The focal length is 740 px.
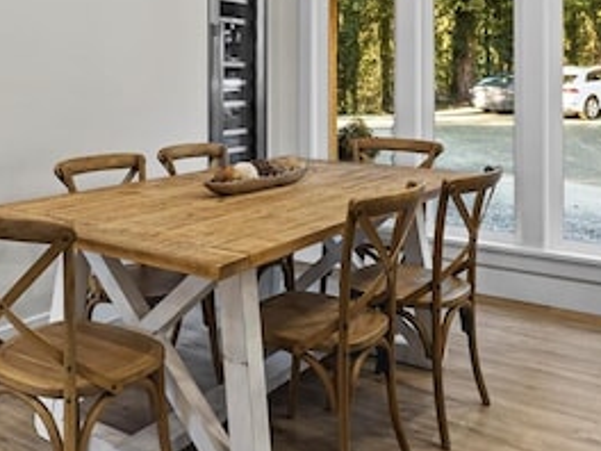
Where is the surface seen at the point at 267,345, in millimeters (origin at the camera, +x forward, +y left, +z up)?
(2264, 108, -344)

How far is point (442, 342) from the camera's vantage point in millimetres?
2662

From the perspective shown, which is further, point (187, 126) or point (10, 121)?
point (187, 126)

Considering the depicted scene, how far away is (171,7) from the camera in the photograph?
3959 mm

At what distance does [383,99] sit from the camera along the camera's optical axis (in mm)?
4750

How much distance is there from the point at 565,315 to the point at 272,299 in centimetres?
215

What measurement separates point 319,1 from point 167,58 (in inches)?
51.8

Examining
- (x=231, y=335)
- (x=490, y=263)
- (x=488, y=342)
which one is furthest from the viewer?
(x=490, y=263)

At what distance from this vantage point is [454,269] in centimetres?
281

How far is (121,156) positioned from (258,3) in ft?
6.56

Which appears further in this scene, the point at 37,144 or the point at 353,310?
the point at 37,144

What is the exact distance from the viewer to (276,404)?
294cm

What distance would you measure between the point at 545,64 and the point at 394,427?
2.42m

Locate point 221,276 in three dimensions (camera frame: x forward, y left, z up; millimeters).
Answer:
(1727, 186, -113)

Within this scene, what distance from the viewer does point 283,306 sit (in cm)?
251

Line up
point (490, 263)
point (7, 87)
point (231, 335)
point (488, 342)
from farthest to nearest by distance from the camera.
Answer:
point (490, 263), point (488, 342), point (7, 87), point (231, 335)

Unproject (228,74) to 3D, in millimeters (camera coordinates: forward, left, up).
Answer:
(4543, 453, 951)

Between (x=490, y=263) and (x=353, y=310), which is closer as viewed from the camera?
(x=353, y=310)

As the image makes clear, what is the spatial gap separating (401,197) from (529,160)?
2380 millimetres

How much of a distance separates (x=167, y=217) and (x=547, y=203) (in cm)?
266

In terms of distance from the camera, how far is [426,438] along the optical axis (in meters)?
2.71

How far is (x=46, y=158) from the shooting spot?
3.26 meters

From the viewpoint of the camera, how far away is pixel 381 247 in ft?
7.15
